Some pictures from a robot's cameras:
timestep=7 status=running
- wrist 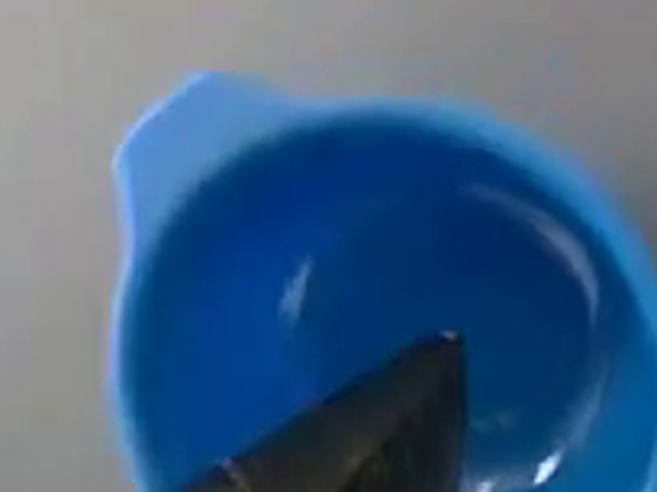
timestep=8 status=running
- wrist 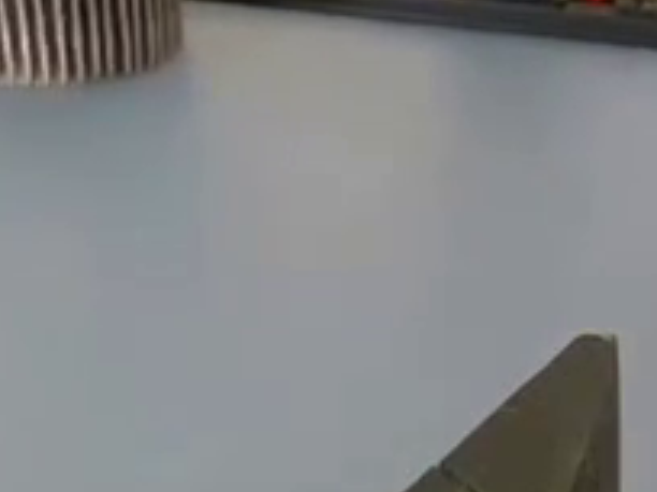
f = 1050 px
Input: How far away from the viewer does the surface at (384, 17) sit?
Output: The depth is 659 mm.
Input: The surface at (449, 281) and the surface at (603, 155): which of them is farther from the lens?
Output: The more distant is the surface at (603, 155).
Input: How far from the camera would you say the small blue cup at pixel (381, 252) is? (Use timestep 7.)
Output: It's roughly 146 mm from the lens.
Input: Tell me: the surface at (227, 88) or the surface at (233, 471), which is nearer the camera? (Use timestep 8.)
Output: The surface at (233, 471).
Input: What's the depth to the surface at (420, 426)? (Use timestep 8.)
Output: 330 mm or so.
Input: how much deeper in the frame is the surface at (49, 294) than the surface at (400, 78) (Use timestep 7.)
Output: It's 28 mm deeper.
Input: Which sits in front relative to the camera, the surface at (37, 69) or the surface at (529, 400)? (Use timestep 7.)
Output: The surface at (529, 400) is the nearer one.
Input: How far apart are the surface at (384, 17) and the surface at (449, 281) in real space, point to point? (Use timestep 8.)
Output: Straight line: 303 mm.
